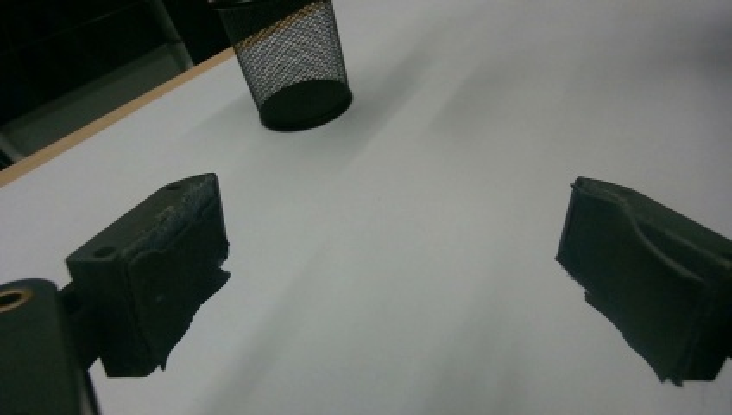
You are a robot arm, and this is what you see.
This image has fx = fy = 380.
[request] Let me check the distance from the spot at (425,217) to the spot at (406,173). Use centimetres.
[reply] 4.2 cm
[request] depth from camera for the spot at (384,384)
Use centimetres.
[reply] 14.4 cm
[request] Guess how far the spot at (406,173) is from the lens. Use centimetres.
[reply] 24.0 cm
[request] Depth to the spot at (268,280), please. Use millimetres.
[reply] 194 mm
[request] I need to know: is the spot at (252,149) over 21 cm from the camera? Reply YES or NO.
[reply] YES
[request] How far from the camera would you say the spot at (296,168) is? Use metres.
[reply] 0.266 m
